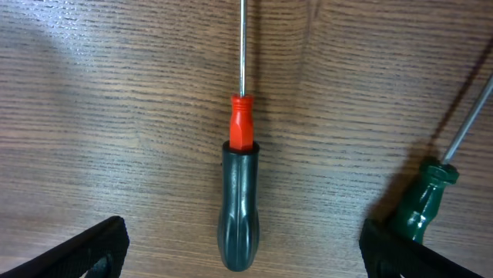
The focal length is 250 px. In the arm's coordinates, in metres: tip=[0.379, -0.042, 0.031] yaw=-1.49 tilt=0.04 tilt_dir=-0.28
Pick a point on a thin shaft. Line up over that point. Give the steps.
Thin shaft: at (474, 110)
Spot straight below the gripper: (243, 189)
Gap right in the image ≈ 0.108 m
Gap up in the image ≈ 0.035 m
Image right, in the arm's axes = (cos(yaw), sin(yaw)) = (cos(-1.49), sin(-1.49)) = (0.081, -0.997)
Image up, in the arm's axes = (-sin(yaw), cos(yaw)) = (0.997, 0.081)
Move = gap right · image right + gap up · image up = 0.108 · (0.081, -0.997) + 0.035 · (0.997, 0.081) = (0.044, -0.105) m
New position = tip + move = (0.379, -0.042) + (0.044, -0.105) = (0.423, -0.147) m
Length of the move = √(0.044² + (-0.105)²) = 0.114 m
Lined up to begin with (within 0.02 m)? 0.114 ≥ 0.02, so no
